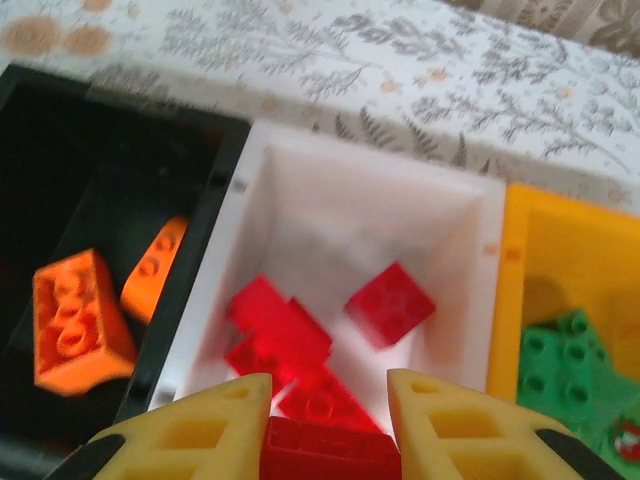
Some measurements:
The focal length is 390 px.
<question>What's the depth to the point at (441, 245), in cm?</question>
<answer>21.9</answer>
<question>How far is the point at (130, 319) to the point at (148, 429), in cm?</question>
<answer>17.4</answer>
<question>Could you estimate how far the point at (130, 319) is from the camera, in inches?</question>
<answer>8.6</answer>
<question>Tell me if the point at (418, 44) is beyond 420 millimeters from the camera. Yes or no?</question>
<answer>No</answer>
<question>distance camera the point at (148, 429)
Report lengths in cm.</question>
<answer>6.5</answer>
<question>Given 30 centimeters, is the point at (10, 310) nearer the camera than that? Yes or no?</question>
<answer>Yes</answer>
